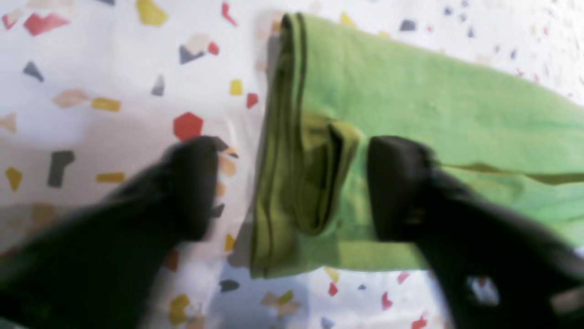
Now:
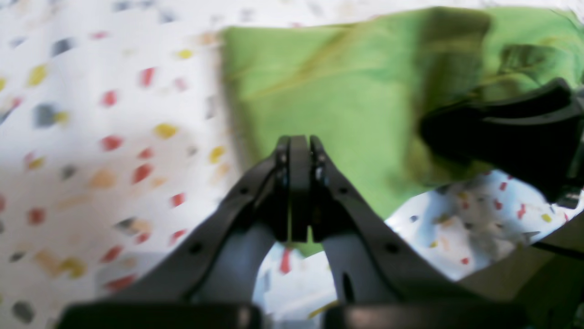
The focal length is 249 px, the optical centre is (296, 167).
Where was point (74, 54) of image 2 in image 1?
[415, 33]
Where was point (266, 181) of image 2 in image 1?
on the gripper
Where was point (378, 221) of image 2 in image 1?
on the gripper
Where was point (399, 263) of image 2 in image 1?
on the gripper
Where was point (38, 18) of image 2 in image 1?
out of view
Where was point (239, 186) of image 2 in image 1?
on the gripper
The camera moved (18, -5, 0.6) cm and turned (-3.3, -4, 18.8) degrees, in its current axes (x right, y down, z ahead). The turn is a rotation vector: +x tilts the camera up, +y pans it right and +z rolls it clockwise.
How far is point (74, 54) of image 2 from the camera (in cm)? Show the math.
Same point in image 1: (415, 33)
Lens distortion: small
Without the rotation = (415, 33) rotated by (3.3, 4, -18.8) degrees = (386, -27)
Shift in x = 386 − 74 = 312 px
Pixels from centre = 386 − 296 = 90 px
Depth = (focal length × move right − pixels from centre × move ahead) ÷ shift = (249 × 18 − 90 × 0.6) ÷ 312 = (4482 − 54) ÷ 312 = 4428 ÷ 312 = 14.2 cm
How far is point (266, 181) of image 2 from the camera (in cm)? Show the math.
Same point in image 1: it moves with the camera, so can't triangulate
Estimated depth ≈ 9.4 cm
